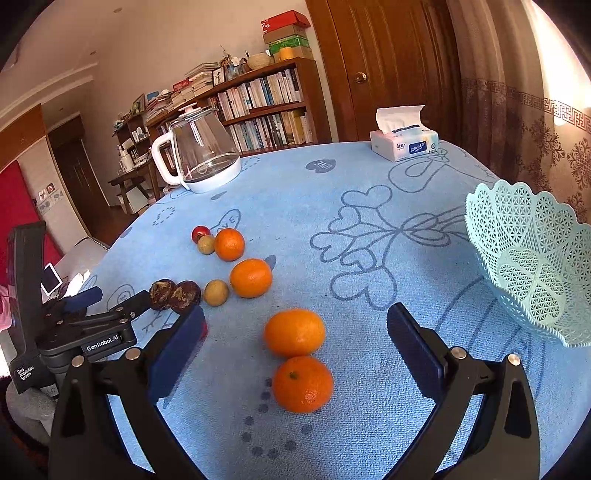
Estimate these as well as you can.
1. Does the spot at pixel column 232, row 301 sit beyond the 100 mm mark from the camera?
Yes.
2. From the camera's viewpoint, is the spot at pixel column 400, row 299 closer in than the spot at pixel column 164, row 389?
No.
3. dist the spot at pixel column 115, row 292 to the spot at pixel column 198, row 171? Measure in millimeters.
310 mm.
